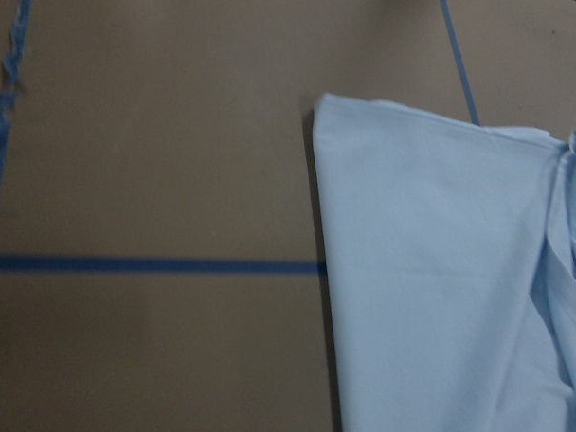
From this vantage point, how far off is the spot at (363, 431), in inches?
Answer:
Its depth is about 11.0 inches.
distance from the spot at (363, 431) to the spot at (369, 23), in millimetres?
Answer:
I'd say 360 millimetres.
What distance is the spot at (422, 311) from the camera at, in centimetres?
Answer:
The depth is 33.1 centimetres.
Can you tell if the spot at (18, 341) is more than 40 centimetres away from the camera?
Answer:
no
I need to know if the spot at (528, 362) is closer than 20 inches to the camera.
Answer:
yes
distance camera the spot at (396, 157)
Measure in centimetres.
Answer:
The camera is 37.7 centimetres from the spot at (396, 157).
